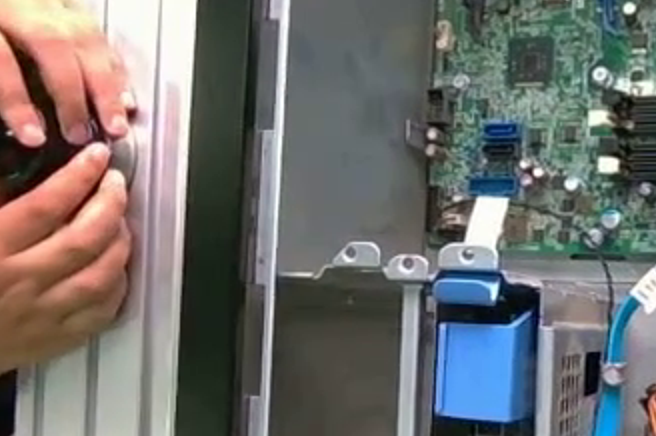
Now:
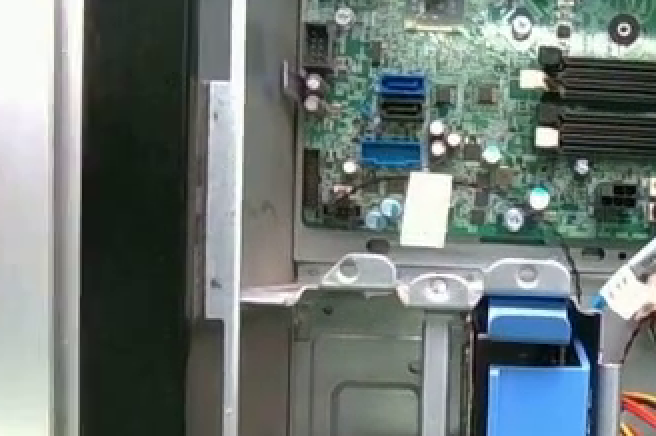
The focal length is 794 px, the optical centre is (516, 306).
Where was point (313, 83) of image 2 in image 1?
[431, 134]
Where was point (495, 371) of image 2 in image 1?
[442, 326]
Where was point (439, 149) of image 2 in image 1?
[527, 180]
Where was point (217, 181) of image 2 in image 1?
[265, 194]
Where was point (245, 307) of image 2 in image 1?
[280, 279]
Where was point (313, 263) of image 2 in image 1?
hidden
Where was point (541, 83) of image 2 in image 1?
[605, 120]
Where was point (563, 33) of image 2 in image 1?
[636, 77]
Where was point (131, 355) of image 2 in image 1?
[208, 305]
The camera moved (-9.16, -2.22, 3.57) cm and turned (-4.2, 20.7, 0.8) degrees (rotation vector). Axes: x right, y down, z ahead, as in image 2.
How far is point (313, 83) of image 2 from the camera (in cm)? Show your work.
In image 1: (431, 134)
Lens distortion: small
Corrected for the turn = (431, 134) rotated by (4.2, -20.7, -0.8) degrees = (106, 51)
Disparity in x = 106 - 313 = -207 px
Pixels from centre = 106 - 516 = -410 px
Depth = (focal length × move right - pixels from centre × move ahead) / disparity = (794 × (-9.16) - (-410) × 3.57) / (-207) = (-7273.04 - (-1463.7)) / (-207) = -5809.34 / (-207) = 28.1 cm
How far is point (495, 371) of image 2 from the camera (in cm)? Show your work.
In image 1: (442, 326)
Lens distortion: small
Corrected for the turn = (442, 326) rotated by (4.2, -20.7, -0.8) degrees = (128, 269)
Disparity in x = 128 - 495 = -367 px
Pixels from centre = 128 - 516 = -388 px
Depth = (focal length × move right - pixels from centre × move ahead) / disparity = (794 × (-9.16) - (-388) × 3.57) / (-367) = (-7273.04 - (-1385.16)) / (-367) = -5887.88 / (-367) = 16.0 cm
